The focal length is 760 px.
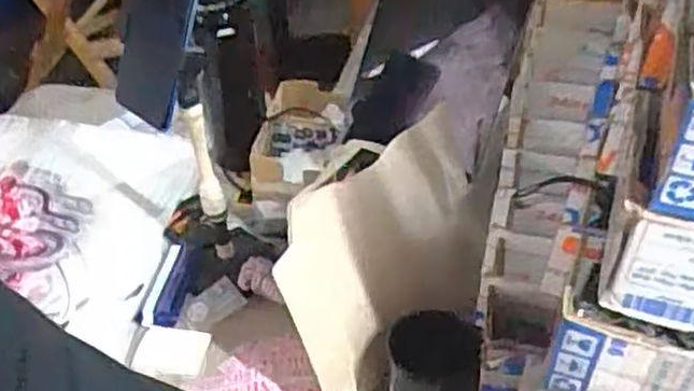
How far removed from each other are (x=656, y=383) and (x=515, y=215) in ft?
0.876

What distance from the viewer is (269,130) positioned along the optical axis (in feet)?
3.311

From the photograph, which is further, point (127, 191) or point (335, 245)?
point (127, 191)

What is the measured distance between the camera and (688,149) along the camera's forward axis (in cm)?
39.2

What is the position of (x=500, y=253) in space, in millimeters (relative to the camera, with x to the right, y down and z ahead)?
(134, 52, 670)

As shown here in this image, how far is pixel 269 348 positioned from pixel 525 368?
30.8cm

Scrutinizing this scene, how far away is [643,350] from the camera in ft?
1.509

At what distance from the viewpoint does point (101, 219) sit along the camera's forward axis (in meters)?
0.962

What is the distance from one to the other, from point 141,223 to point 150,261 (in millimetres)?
72

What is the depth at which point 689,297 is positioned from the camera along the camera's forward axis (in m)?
0.449

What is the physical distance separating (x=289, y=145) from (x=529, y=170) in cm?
35.4

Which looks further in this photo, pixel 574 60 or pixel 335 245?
pixel 574 60

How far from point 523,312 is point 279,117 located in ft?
1.561

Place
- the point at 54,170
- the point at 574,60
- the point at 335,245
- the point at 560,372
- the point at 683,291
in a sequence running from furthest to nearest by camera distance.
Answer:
the point at 54,170 > the point at 574,60 > the point at 335,245 > the point at 560,372 > the point at 683,291

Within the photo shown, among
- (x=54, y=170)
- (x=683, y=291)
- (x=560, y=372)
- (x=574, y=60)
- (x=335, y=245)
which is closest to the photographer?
(x=683, y=291)

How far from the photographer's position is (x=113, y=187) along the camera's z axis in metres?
1.007

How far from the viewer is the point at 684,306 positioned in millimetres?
453

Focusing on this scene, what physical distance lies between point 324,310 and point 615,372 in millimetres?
258

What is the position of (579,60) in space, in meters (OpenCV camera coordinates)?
(0.277, -0.157, 0.948)

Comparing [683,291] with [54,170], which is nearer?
[683,291]

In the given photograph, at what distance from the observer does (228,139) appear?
1.012m

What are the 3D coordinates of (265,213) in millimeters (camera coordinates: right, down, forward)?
(-97, 24, 904)

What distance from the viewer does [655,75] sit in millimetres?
499
